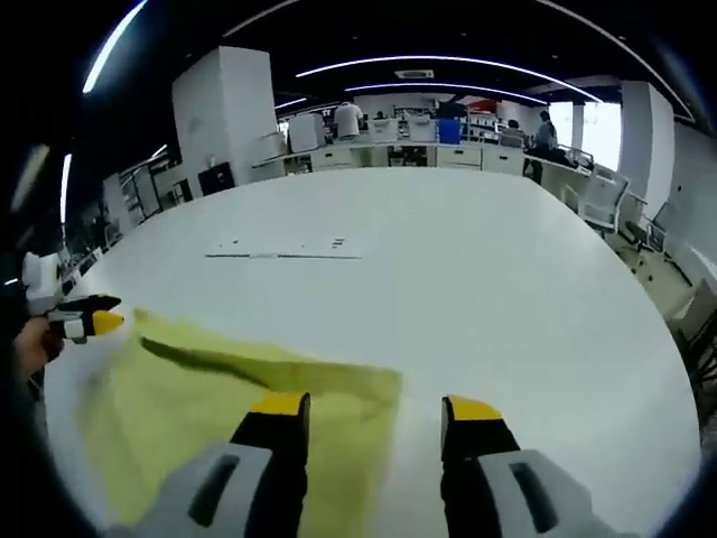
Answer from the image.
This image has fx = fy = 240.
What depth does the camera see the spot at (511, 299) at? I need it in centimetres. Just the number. 20.2
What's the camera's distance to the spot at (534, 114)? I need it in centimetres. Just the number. 364.3
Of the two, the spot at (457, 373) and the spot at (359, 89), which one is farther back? spot at (359, 89)
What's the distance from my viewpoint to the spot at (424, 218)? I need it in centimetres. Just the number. 37.0
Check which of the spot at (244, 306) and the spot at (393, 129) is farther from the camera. spot at (393, 129)
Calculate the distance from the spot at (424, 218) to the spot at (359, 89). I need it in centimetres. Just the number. 702.3
